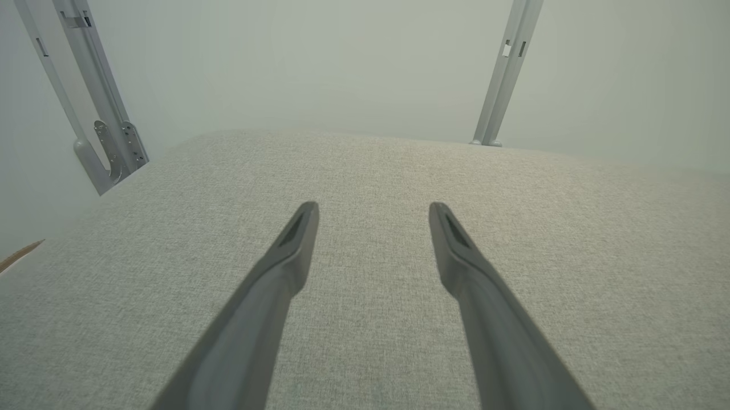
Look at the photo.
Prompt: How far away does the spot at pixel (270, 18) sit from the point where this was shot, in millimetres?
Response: 565 millimetres

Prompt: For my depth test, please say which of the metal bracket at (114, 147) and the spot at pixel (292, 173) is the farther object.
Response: the metal bracket at (114, 147)

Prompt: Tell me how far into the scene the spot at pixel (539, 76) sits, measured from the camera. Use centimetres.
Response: 65.9 centimetres

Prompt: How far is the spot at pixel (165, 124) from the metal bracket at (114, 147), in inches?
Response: 5.6 inches

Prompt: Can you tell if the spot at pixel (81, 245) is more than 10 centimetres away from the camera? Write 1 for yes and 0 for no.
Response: 1

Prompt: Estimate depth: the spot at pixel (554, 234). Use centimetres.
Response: 25.4 centimetres

